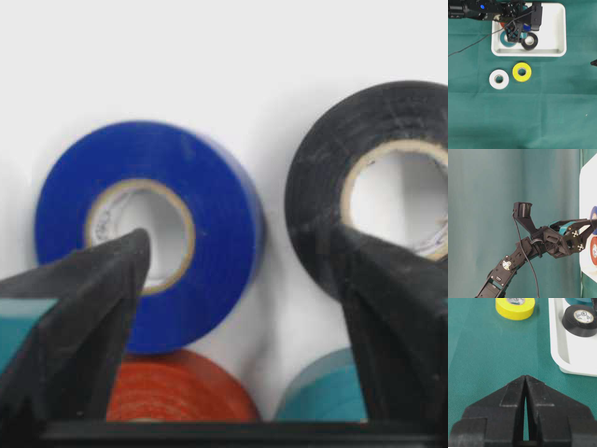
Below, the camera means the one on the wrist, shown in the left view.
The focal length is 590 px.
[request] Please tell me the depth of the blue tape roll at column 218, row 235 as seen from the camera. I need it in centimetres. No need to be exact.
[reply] 18 centimetres
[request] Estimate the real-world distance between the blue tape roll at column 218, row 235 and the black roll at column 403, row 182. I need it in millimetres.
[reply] 60 millimetres
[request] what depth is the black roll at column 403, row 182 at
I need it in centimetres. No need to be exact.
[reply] 19 centimetres
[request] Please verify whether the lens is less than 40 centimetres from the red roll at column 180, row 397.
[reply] yes
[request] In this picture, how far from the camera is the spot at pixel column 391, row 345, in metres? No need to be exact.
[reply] 0.10 metres
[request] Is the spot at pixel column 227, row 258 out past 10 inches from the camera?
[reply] no
